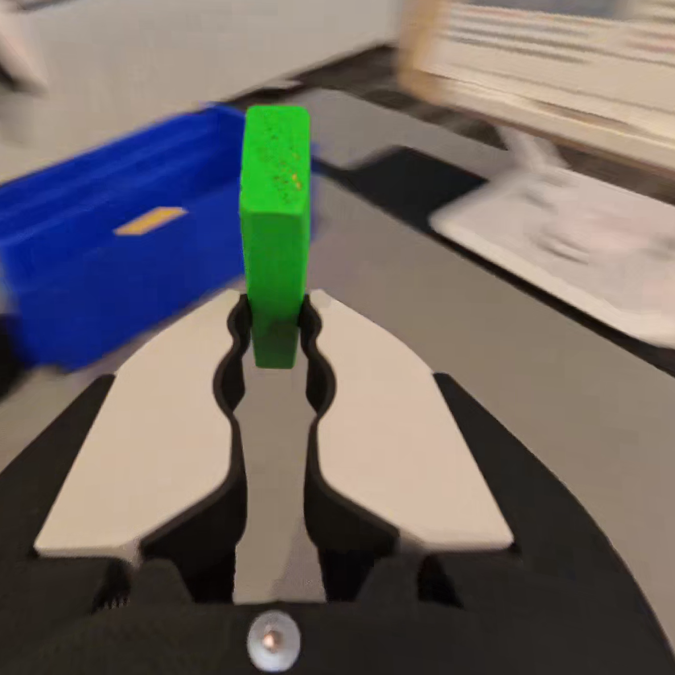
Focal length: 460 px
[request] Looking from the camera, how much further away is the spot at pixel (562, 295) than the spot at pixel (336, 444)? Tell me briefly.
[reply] My estimate is 30.7 cm.
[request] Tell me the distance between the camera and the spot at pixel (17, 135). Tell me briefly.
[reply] Depth: 225.2 cm.
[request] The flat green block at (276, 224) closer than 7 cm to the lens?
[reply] No
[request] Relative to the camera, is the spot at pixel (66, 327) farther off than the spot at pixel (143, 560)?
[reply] Yes
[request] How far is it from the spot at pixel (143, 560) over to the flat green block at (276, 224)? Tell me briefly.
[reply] My estimate is 6.3 cm.
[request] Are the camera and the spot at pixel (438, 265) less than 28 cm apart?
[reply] No
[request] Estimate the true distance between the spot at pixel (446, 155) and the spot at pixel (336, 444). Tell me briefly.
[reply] Around 56.6 cm.
